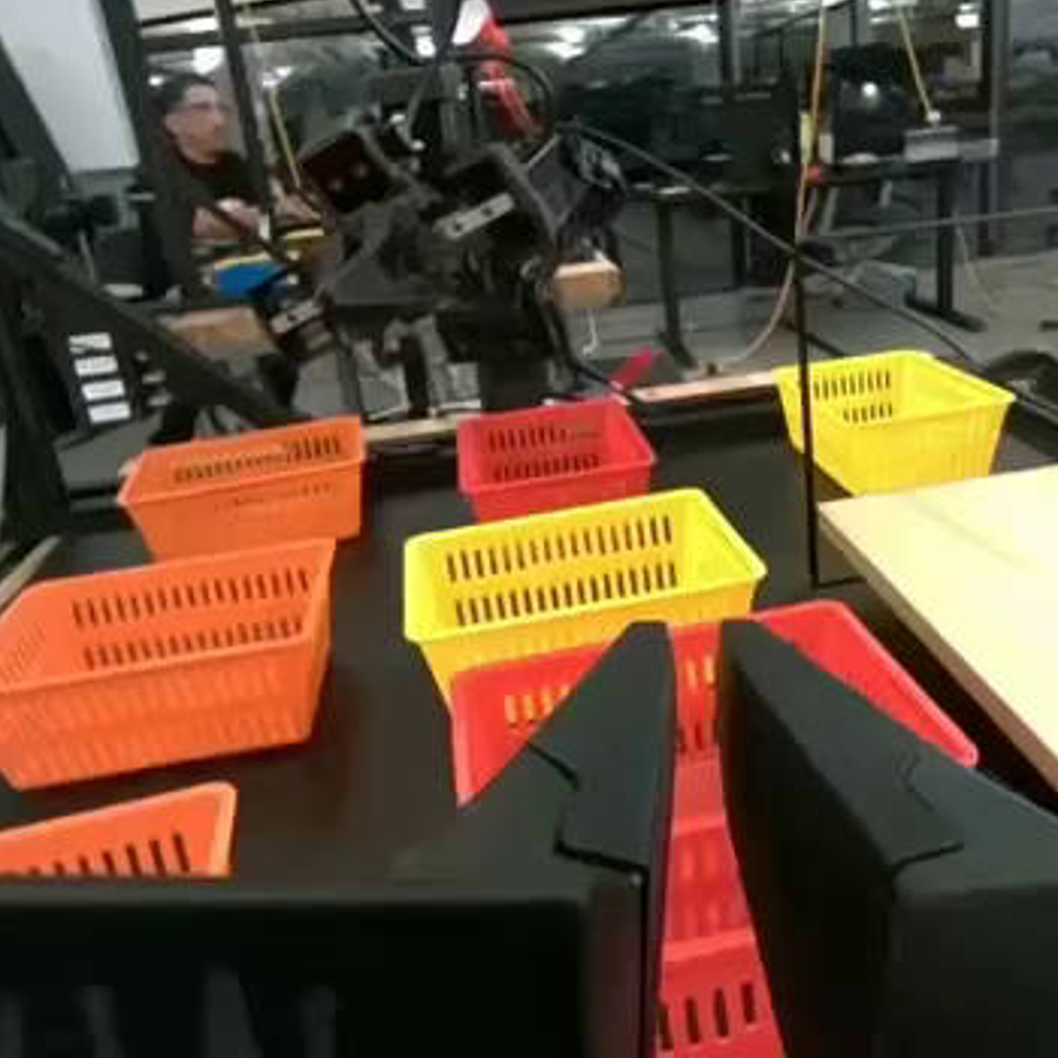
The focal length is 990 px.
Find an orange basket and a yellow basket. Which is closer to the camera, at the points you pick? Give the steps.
Orange basket: at (152, 633), depth ≈ 49.6 cm
Yellow basket: at (923, 427), depth ≈ 59.3 cm
Compare the depths: 49.6 < 59.3
Closer to the camera: orange basket
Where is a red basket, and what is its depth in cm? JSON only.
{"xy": [717, 1008], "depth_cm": 23.5}
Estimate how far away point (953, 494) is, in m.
0.508
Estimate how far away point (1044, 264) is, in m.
4.599
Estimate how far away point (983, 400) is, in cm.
59.6
